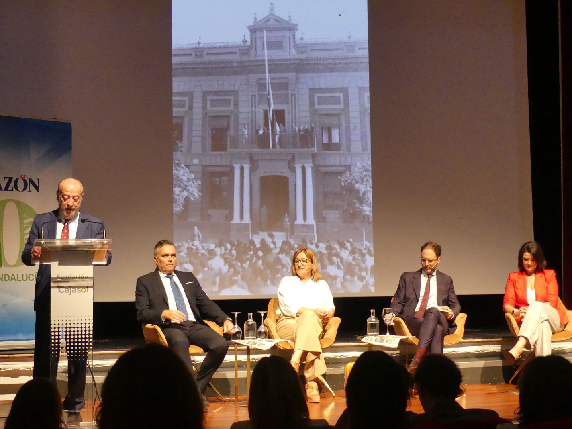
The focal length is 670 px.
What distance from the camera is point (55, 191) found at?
539 cm

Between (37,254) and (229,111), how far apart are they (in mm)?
3223

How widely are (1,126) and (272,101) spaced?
2.42 meters

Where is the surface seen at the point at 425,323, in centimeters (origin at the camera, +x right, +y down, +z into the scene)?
(105, 83, 502)

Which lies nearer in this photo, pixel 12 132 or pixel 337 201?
pixel 12 132

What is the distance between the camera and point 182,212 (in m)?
6.31

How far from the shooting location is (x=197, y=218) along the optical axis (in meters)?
6.30

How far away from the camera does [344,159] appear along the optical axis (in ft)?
21.2

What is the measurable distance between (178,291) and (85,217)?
1.08 meters

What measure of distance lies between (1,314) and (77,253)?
1982 mm

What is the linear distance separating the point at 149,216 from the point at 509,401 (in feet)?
11.6

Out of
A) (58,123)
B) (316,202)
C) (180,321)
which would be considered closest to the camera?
(180,321)

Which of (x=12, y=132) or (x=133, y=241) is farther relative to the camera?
(x=133, y=241)

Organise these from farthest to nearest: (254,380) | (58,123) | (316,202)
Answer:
(316,202), (58,123), (254,380)

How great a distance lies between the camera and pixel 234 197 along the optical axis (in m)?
6.33

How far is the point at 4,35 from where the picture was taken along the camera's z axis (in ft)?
20.2

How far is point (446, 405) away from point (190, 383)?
89cm

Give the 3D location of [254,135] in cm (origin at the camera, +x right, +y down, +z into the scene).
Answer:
(-30, -76, 640)

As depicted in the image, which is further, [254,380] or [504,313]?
[504,313]

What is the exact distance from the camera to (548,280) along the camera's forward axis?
541 cm

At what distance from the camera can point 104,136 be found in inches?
247

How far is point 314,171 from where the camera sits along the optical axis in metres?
6.42

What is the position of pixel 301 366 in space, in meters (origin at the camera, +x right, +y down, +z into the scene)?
(0.12, 1.13, 4.96)
